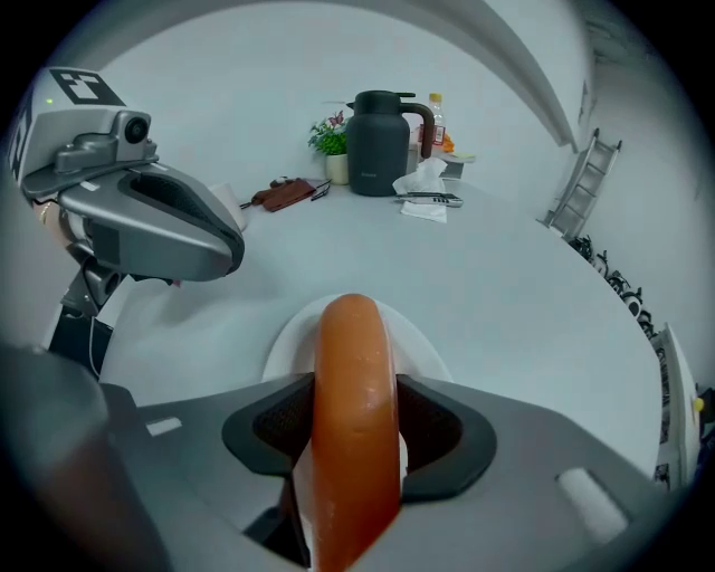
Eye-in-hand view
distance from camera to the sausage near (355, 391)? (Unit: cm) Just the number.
7.9
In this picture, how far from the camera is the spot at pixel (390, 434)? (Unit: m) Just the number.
0.070
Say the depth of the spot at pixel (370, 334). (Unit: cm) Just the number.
10.0
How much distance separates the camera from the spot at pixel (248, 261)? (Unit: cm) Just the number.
20.8
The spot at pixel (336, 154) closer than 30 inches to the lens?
Yes
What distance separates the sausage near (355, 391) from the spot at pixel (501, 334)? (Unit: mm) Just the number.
150
